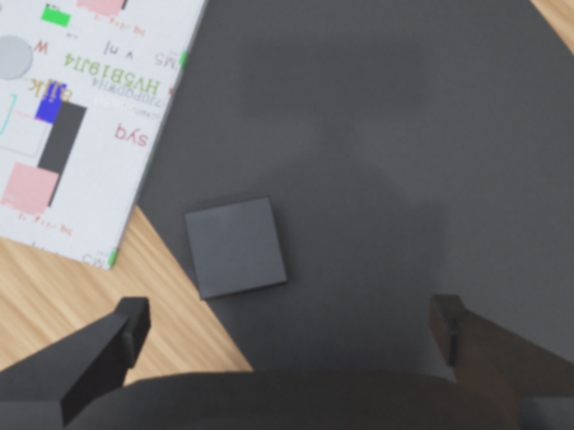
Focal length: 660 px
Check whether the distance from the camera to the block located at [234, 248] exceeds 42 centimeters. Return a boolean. false
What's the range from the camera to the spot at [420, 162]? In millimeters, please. Somewhere near 300 millimeters.
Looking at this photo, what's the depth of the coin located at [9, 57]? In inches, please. Roughly 11 inches.
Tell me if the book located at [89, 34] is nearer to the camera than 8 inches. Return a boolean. false
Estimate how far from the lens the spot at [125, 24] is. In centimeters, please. I'd estimate 29 centimeters.
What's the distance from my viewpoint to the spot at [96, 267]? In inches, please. I'd say 11 inches.
